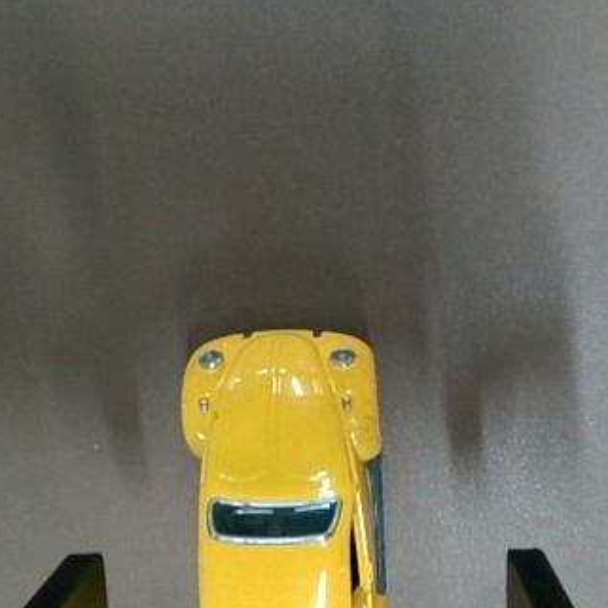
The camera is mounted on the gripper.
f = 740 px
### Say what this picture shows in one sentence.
The picture shows a yellow toy car on a grey surface, viewed from above between the two dark fingers of a gripper.

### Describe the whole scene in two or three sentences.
A glossy yellow toy car lies on a plain grey surface, seen from above with its rear cut off by the bottom edge of the photo. Two dark gripper fingertips show in the lower corners, one on either side of the car. Soft, blurry shadows fall across the surface.

### lateral/vertical alignment correction for the car seen at <288, 531>
0.1 inches to the left, 0.5 inches up

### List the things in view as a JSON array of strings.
["yellow toy car", "left gripper fingertip", "right gripper fingertip", "grey surface"]

